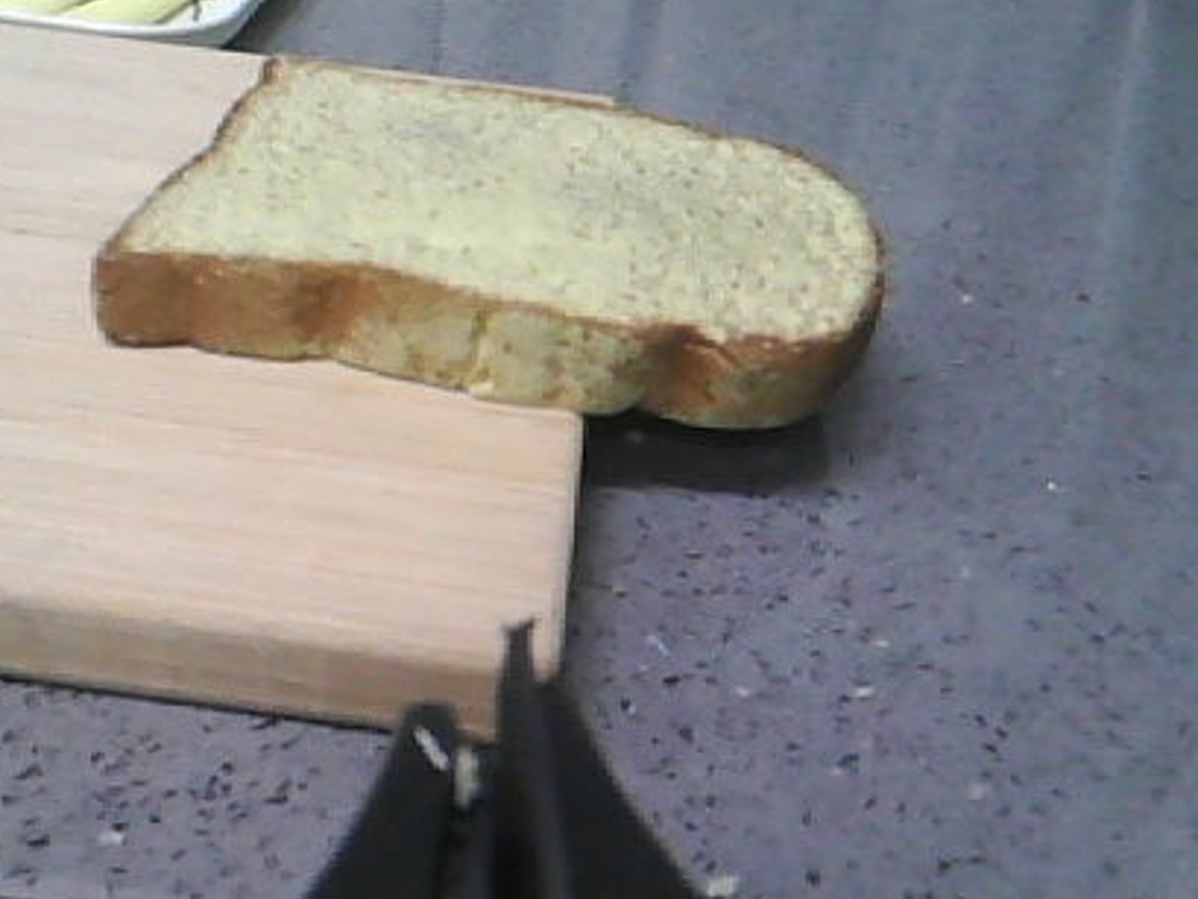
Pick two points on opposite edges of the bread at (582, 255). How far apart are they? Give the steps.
True size ~ 14.2 cm
Edges: (157, 191), (881, 301)
Size in the image = sqrt((881 - 157)**2 + (301 - 191)**2) = 732 px
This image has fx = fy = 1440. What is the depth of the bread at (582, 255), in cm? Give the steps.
Depth = focal length * true size / size in the image = 1440 * 14.2 / 732 = 27.9 cm
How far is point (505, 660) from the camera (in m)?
0.20
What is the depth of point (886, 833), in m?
0.20
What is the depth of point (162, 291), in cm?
26.1
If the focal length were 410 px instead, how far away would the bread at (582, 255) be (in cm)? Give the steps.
Depth = focal length * true size / size in the image = 410 * 14.2 / 732 = 8.0 cm
